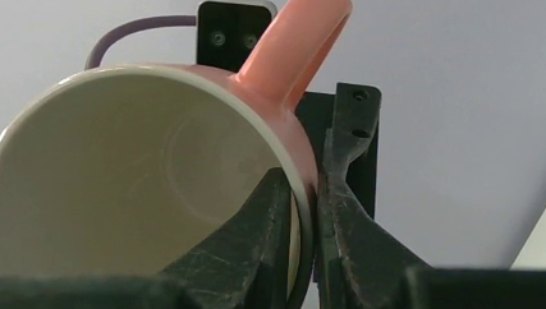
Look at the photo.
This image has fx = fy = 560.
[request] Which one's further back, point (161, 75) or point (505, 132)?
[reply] point (505, 132)
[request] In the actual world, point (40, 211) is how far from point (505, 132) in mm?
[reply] 719mm
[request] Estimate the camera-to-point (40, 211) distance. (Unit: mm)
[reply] 153mm
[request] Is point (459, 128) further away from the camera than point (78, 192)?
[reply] yes
